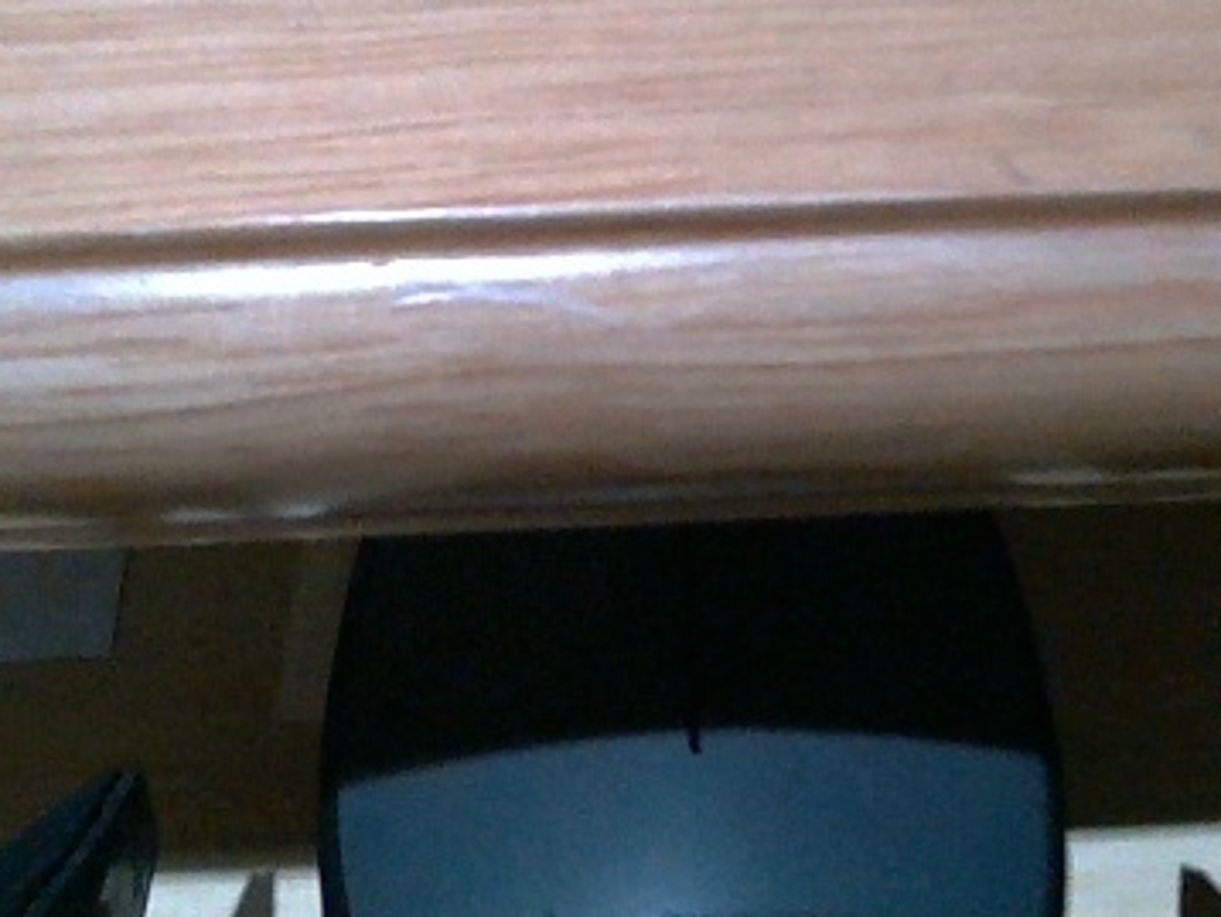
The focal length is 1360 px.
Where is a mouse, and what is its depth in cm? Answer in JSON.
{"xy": [697, 799], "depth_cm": 9.9}
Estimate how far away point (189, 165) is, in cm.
6.6
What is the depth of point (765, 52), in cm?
7.0
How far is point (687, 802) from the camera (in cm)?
9.9
